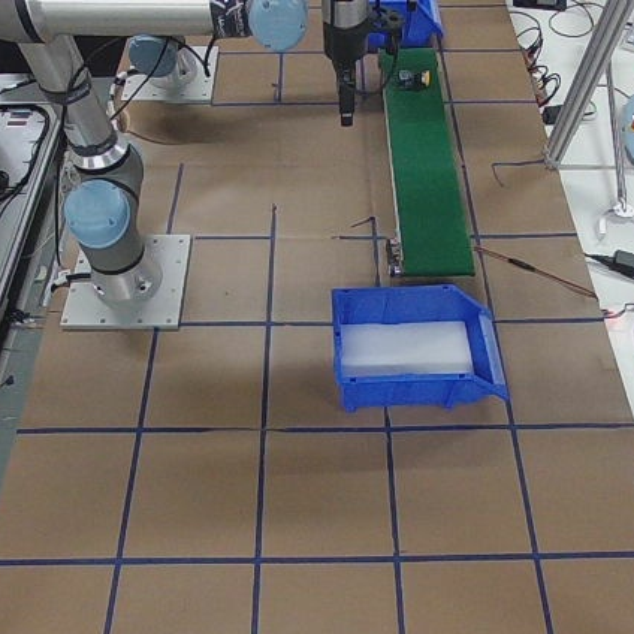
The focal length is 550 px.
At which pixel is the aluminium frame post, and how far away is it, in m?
(606, 35), 1.108 m
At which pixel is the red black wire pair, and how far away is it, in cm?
(518, 263), 125.6 cm
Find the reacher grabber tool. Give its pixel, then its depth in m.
(621, 208), 1.424 m
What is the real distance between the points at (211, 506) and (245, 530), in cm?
7.7
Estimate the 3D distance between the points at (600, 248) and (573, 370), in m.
0.424
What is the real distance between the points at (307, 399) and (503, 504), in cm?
40.9
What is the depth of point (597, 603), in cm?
90.5
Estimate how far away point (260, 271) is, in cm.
125.2
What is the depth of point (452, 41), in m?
1.689
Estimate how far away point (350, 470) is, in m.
1.024
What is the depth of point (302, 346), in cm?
115.3
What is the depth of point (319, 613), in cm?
90.6
